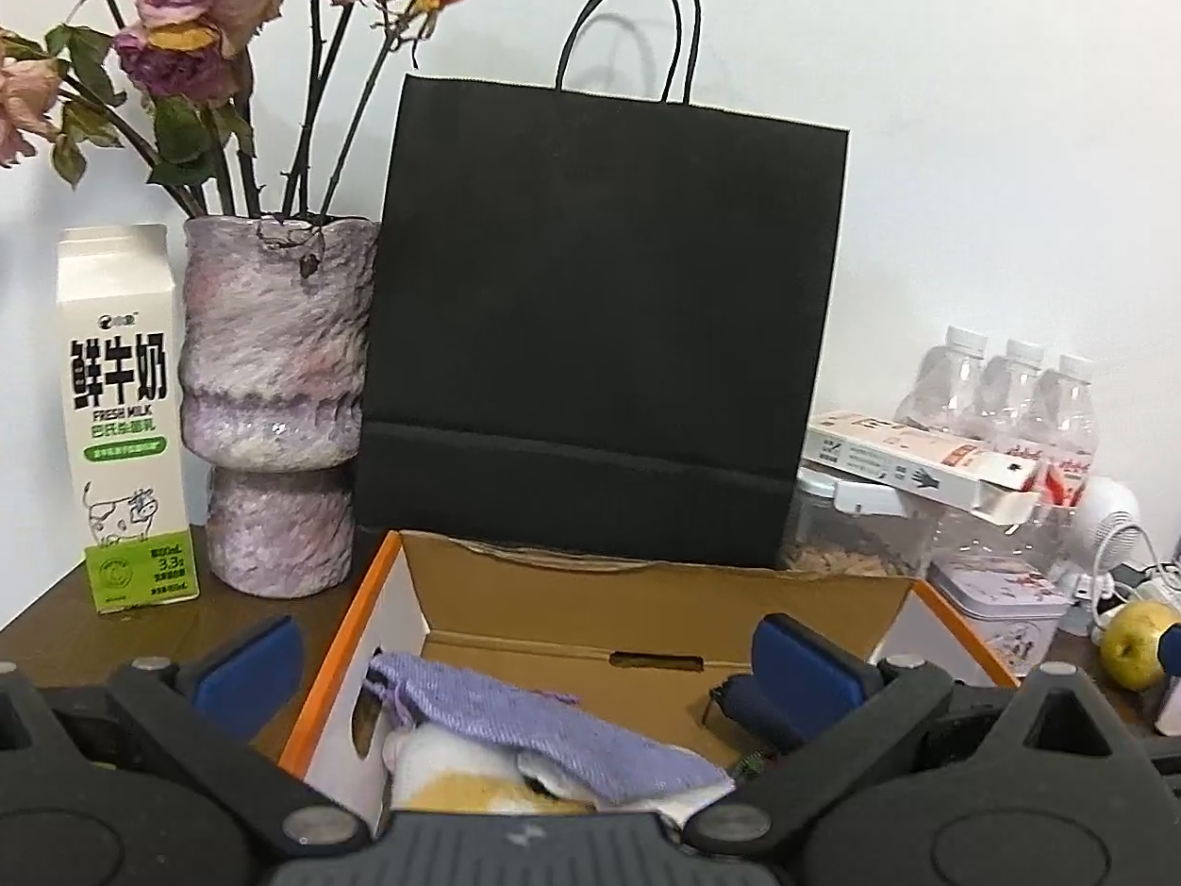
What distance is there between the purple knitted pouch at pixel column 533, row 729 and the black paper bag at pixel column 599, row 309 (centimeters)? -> About 22.1 cm.
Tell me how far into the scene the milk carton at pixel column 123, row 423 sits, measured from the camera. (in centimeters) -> About 36.0 cm.
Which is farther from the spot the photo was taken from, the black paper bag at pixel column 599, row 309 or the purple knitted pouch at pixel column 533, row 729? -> The black paper bag.
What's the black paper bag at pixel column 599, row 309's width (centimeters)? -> About 25.1 cm.
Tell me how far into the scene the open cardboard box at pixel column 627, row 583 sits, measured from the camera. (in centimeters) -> About 40.0 cm.
